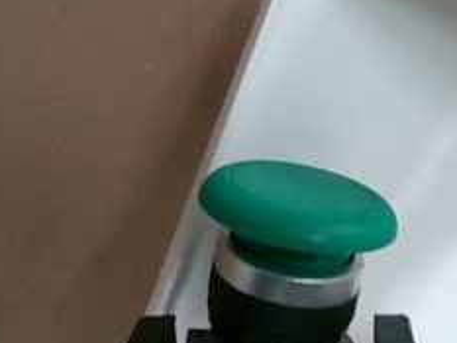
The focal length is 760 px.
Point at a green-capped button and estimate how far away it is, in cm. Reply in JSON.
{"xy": [299, 220], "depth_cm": 13.4}
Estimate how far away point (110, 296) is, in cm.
26.0
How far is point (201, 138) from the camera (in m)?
0.258
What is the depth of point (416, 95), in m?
0.181
